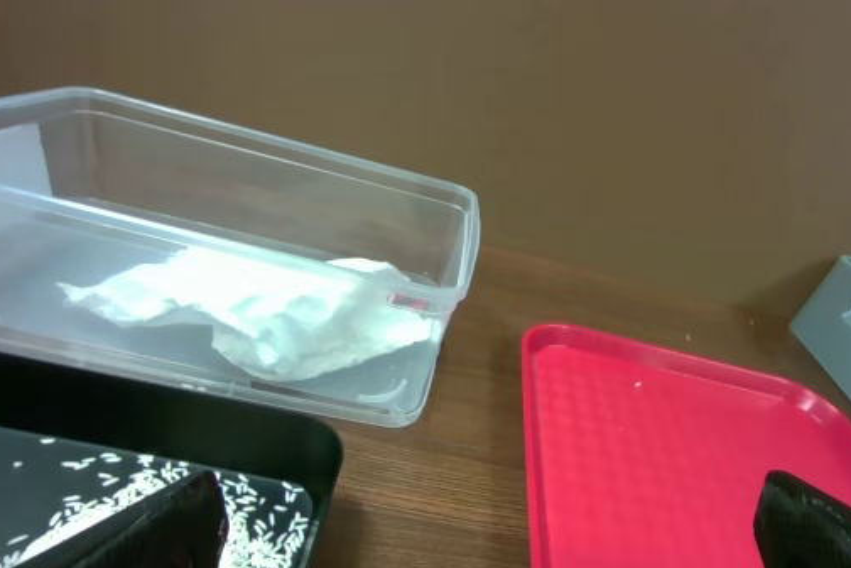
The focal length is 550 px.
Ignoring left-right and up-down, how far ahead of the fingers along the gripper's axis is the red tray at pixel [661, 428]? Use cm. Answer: 26.0 centimeters
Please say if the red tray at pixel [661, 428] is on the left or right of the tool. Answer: Right
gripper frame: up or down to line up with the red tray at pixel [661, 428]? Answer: Down
